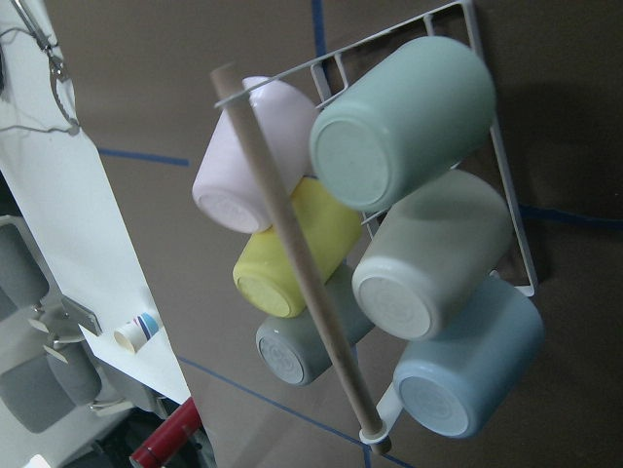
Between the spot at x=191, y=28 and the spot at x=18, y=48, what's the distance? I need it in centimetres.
I'd say 60.3 centimetres.
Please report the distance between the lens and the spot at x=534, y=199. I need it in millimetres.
Roughly 339 millimetres from the viewpoint.
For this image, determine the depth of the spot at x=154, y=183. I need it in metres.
0.614 metres, roughly.
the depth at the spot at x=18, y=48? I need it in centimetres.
I'd say 84.0 centimetres.
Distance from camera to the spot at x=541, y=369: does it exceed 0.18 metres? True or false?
True.
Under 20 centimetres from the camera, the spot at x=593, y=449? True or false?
False.
